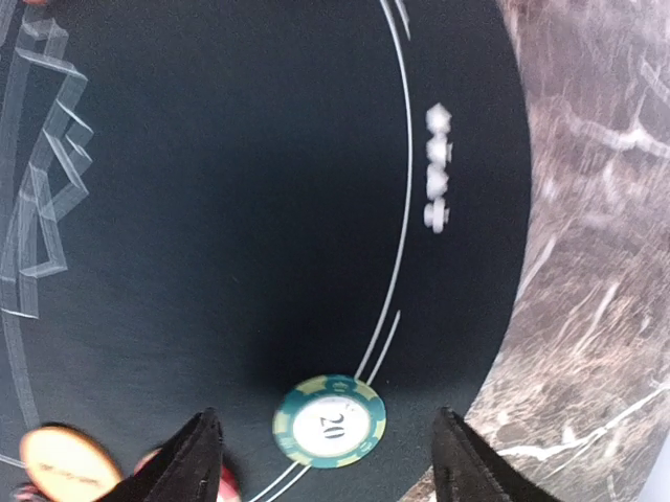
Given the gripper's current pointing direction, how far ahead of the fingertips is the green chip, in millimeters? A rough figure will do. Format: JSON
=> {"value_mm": 18}
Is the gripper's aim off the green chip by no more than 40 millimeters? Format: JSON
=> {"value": true}
